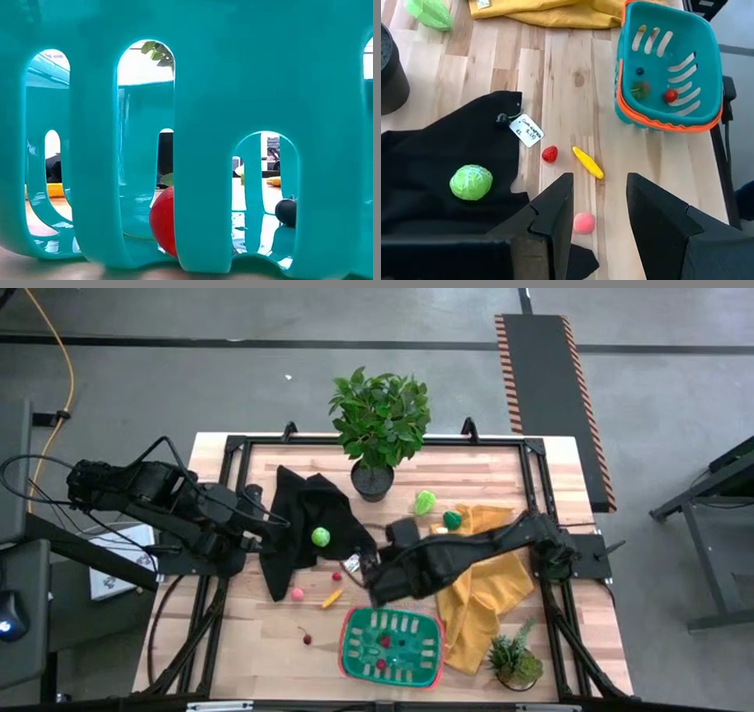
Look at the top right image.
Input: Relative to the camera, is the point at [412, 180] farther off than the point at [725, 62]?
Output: no
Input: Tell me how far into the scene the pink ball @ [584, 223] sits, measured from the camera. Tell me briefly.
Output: The depth of the pink ball @ [584, 223] is 35.9 centimeters.
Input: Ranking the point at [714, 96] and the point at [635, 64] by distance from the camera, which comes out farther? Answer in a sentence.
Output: Of the point at [714, 96] and the point at [635, 64], the camera is farther from the point at [635, 64].
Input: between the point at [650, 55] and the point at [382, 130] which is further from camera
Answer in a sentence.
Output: Checking the point at [650, 55] against the point at [382, 130], the farther from the camera turns out to be the point at [650, 55].
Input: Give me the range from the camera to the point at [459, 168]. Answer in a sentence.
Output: The point at [459, 168] appears at a camera distance of 36.9 centimeters.
